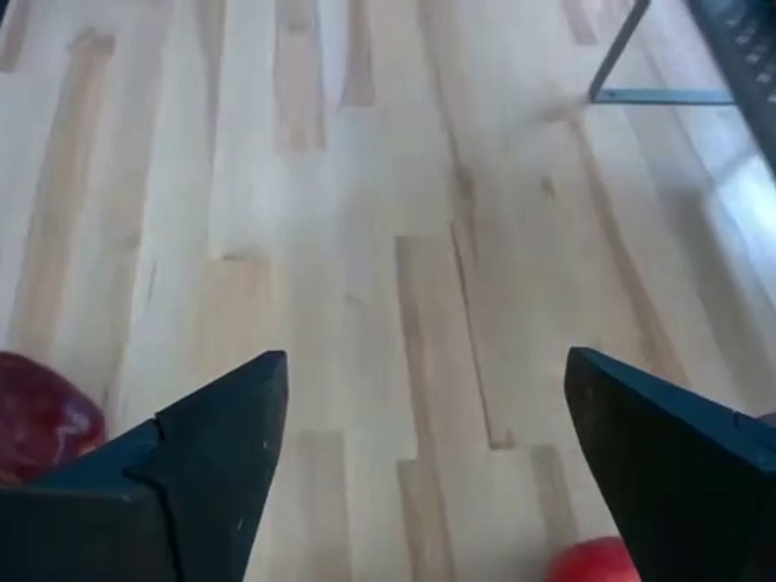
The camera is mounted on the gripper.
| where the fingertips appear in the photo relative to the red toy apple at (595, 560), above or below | above |
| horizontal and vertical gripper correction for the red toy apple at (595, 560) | right: 3.3 inches, down: 5.7 inches |
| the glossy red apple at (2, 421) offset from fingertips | left: 7.7 inches, down: 3.6 inches, forward: 4.5 inches |
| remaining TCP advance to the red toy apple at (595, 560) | 3.4 inches |
